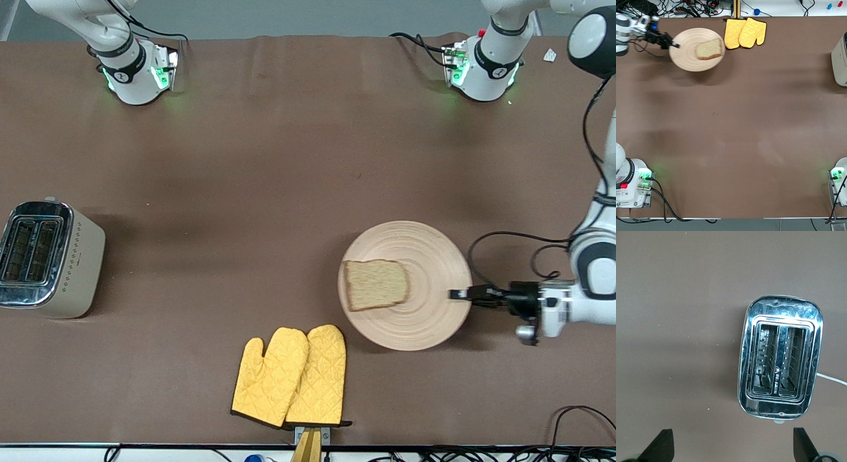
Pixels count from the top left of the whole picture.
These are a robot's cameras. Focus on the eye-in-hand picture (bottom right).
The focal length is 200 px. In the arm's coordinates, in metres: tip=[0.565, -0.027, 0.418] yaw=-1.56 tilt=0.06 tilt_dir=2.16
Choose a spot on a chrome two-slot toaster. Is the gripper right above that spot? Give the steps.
Chrome two-slot toaster: pixel (780, 362)
Where the gripper would land: (745, 369)
Offset right in the picture ≈ 0.068 m
Offset up in the picture ≈ 0.016 m
Picture right, in the arm's axes = (cos(yaw), sin(yaw)) = (cos(-1.56), sin(-1.56)) = (0.011, -1.000)
Picture up, in the arm's axes = (-sin(yaw), cos(yaw)) = (1.000, 0.011)
Move = offset right × picture right + offset up × picture up = 0.068 × (0.011, -1.000) + 0.016 × (1.000, 0.011) = (0.017, -0.068) m
New position = tip + move = (0.565, -0.027) + (0.017, -0.068) = (0.582, -0.095) m
Distance to move = √(0.017² + (-0.068)²) = 0.070 m
Lined up (within 0.02 m)? 0.070 ≥ 0.02, so no
